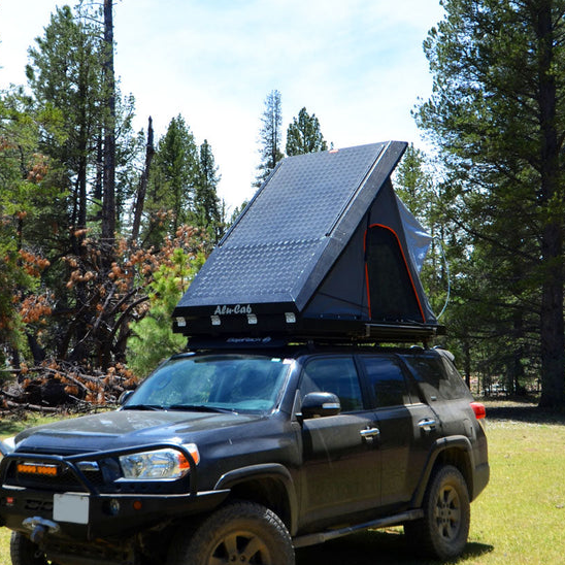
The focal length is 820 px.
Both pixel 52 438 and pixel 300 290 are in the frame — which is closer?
pixel 52 438

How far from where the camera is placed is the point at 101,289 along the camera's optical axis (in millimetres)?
24246

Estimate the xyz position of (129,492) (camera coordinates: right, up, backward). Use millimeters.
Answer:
(-900, -1233, -4859)

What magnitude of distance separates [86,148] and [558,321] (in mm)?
20369

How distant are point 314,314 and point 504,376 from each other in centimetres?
2943

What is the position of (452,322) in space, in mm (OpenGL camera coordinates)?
(5134, -1199, -24895)

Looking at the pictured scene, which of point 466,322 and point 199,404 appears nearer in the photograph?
point 199,404

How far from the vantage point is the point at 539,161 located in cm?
2414

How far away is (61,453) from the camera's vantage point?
515 centimetres

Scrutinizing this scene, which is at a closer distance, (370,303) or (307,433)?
(307,433)

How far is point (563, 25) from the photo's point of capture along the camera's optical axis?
78.2ft

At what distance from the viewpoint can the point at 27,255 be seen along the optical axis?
77.6ft

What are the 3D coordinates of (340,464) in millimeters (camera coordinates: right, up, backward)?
(429, -1341, -6089)

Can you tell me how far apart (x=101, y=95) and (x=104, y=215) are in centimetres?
720

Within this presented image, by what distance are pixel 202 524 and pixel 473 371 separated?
27.9m

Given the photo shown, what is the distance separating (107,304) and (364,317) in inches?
687

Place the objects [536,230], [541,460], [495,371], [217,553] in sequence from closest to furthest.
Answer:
1. [217,553]
2. [541,460]
3. [536,230]
4. [495,371]

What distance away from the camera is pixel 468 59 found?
2483 cm

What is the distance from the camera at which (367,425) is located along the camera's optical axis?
6.43 meters

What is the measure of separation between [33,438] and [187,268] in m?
12.2

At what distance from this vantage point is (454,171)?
25394mm

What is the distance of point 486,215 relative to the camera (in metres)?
24.6

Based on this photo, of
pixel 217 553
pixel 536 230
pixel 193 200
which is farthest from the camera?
pixel 193 200
